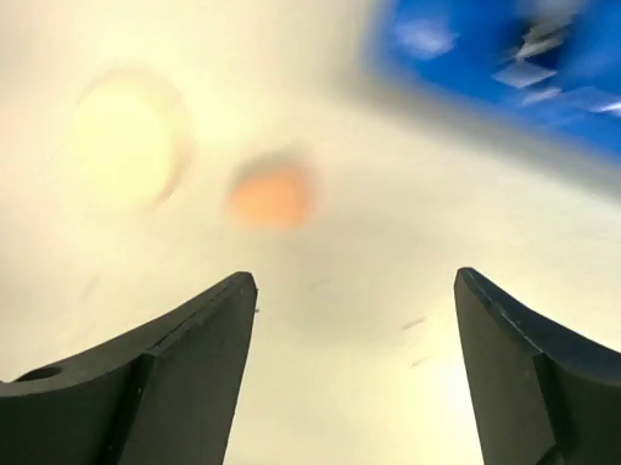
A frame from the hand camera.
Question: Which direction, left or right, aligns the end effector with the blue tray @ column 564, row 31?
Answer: right

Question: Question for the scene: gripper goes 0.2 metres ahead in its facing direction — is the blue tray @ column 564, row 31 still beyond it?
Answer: no

